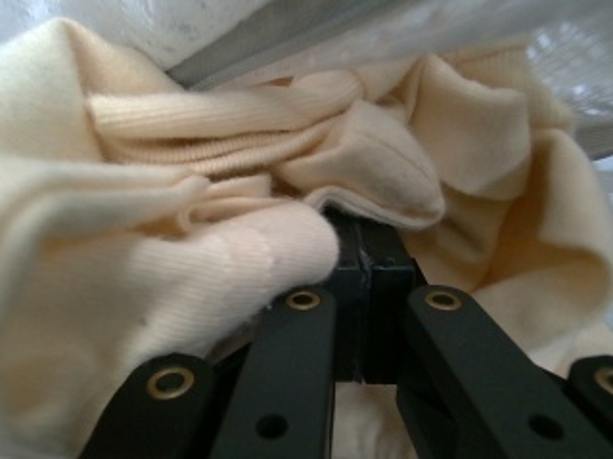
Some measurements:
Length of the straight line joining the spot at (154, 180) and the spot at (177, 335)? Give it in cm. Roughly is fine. 3
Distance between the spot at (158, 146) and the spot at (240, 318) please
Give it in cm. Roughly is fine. 4
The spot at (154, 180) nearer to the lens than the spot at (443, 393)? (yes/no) no
